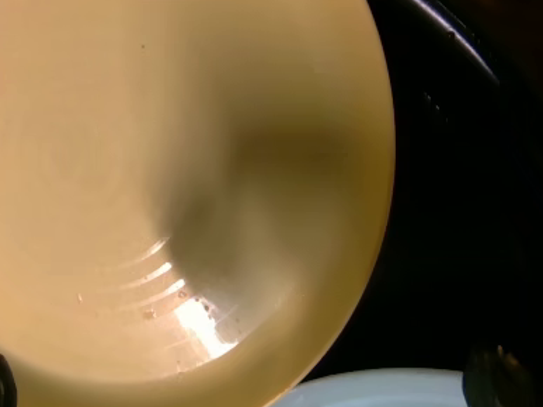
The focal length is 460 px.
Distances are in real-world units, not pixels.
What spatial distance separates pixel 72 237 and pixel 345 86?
0.10 meters

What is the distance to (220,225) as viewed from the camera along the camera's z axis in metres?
0.14

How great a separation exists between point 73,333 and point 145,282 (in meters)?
0.03

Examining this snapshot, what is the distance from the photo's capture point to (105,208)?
146 millimetres

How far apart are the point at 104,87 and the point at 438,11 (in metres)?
0.10

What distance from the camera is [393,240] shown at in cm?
14.7

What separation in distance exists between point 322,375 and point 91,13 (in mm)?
136

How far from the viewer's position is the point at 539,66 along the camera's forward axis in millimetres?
146

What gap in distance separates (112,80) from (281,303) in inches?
3.43

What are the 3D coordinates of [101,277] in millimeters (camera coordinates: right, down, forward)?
(-57, 25, 148)

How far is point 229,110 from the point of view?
0.446ft

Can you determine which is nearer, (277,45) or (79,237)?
(277,45)

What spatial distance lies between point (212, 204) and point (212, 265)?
20 millimetres

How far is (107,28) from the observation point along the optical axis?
139mm

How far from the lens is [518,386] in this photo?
0.253ft

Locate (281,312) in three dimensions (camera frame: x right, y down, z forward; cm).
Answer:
(0.3, 3.3, 13.6)

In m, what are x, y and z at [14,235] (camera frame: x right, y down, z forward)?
(-0.089, 0.011, 0.149)

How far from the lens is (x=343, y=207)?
0.12m

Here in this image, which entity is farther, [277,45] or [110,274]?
[110,274]

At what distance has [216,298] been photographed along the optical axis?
143 mm
